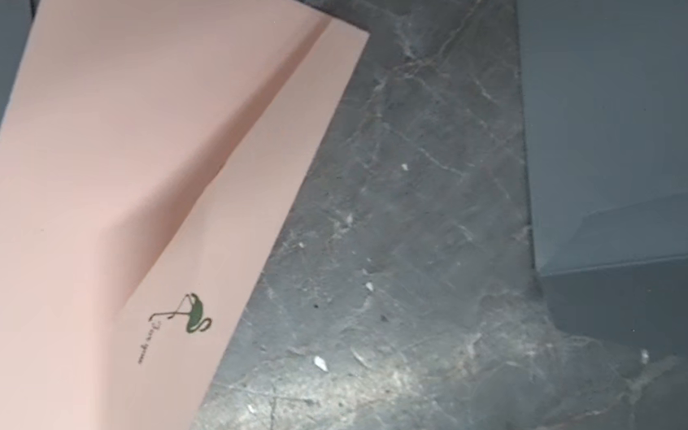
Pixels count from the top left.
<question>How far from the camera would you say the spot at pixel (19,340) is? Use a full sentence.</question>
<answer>By my estimate, the spot at pixel (19,340) is 19.2 centimetres from the camera.</answer>
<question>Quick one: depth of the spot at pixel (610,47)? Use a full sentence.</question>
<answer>Measured from the camera, the spot at pixel (610,47) is 20.5 centimetres away.</answer>
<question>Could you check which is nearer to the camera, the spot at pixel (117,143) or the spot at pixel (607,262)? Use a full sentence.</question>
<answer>Comparing the spot at pixel (117,143) with the spot at pixel (607,262), the nearer to the camera is the spot at pixel (117,143).</answer>
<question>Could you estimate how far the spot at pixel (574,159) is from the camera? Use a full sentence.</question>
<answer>The camera sees the spot at pixel (574,159) at a depth of 21.0 centimetres.</answer>
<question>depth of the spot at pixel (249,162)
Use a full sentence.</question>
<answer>The estimated depth of the spot at pixel (249,162) from the camera is 19.4 centimetres.</answer>
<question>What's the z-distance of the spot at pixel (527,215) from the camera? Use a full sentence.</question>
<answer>The camera is separated from the spot at pixel (527,215) by 21.2 centimetres.</answer>
